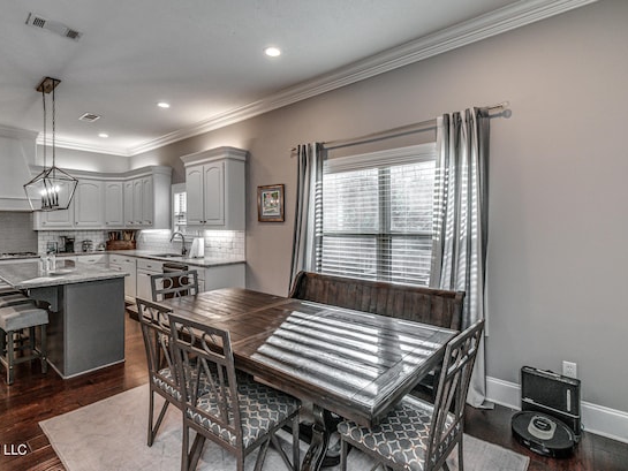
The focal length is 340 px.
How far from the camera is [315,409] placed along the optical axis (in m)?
1.72

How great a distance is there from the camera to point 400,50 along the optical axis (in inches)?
121

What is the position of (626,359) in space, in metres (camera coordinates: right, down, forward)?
(1.96, 0.78, 2.25)

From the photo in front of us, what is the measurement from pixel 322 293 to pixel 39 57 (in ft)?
11.0

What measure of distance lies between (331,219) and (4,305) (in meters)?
3.35

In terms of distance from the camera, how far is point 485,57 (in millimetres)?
2746

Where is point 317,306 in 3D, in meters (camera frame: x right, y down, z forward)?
(0.02, 0.54, 2.58)

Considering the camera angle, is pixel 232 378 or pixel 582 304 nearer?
pixel 232 378

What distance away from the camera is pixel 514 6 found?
2.52 m

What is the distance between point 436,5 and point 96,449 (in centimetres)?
373

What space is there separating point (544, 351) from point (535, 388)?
280 mm

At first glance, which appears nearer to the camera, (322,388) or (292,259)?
(322,388)

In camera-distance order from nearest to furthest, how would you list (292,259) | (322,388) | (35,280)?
(322,388) → (35,280) → (292,259)

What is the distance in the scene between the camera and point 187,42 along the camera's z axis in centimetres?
289

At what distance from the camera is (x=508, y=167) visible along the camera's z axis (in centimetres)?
264

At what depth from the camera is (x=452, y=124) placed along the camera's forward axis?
9.06 feet

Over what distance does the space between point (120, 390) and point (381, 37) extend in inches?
146

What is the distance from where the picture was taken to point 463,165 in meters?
2.69

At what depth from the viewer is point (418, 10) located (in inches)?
101

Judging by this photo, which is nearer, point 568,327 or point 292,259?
point 568,327

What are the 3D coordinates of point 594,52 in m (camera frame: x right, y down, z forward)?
(1.83, -1.20, 2.33)

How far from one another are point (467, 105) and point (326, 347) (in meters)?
2.26

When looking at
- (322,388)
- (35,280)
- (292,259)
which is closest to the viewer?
(322,388)
